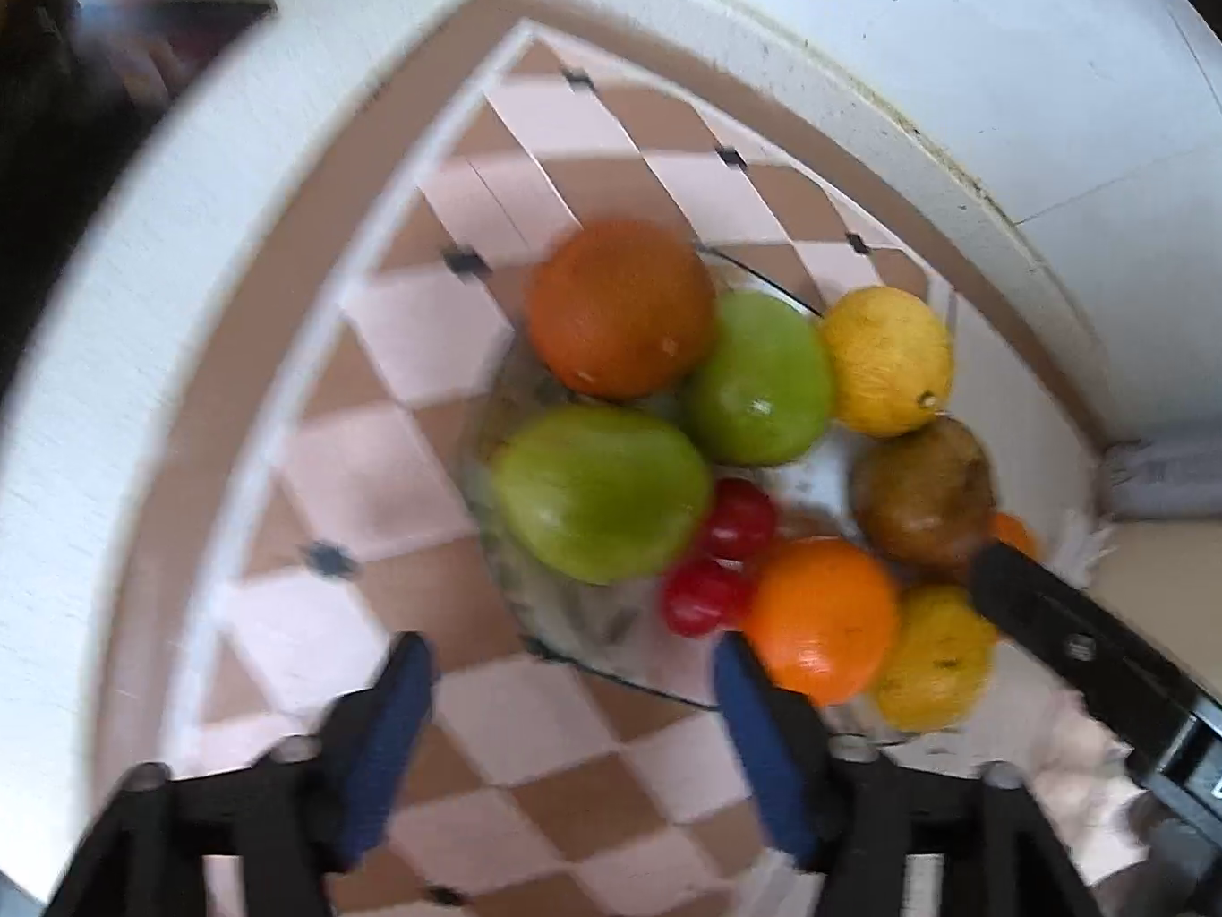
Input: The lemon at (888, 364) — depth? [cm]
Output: 16 centimeters
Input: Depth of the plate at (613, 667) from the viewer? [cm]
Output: 17 centimeters
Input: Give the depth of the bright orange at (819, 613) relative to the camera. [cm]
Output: 16 centimeters
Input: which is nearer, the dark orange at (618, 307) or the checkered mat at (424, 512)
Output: The dark orange
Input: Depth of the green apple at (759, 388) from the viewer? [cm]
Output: 16 centimeters
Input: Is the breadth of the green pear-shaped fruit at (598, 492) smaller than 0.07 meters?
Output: Yes
